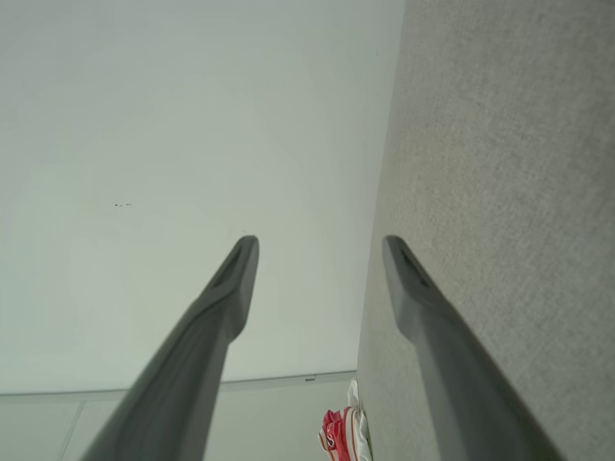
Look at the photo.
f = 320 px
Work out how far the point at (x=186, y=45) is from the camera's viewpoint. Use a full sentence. The z-distance from the camera to the point at (x=186, y=45) is 0.520 metres.
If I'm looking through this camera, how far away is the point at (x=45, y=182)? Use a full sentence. By my estimate, the point at (x=45, y=182) is 0.637 metres from the camera.
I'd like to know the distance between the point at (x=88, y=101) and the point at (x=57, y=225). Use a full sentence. distance from the point at (x=88, y=101) to the point at (x=57, y=225) is roughly 0.308 metres
